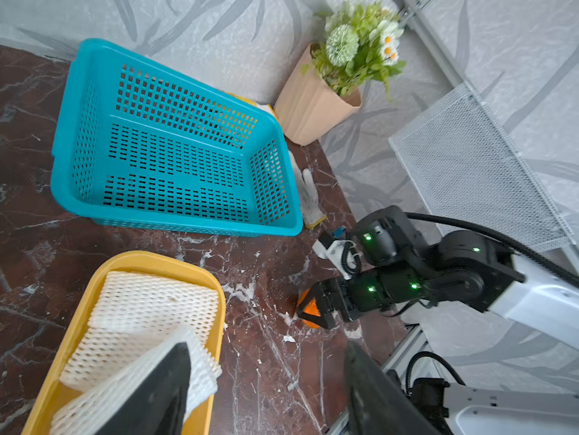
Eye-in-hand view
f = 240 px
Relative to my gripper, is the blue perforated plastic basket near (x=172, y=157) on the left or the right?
left
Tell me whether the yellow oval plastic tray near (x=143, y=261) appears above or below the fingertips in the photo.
above
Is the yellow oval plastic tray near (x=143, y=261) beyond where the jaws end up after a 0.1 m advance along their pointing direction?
yes
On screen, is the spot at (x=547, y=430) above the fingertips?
no
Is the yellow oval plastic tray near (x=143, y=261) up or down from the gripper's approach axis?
down
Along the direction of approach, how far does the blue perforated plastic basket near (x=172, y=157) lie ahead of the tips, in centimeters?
40.1 cm
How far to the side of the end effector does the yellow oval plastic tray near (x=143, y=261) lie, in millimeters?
left 154 mm
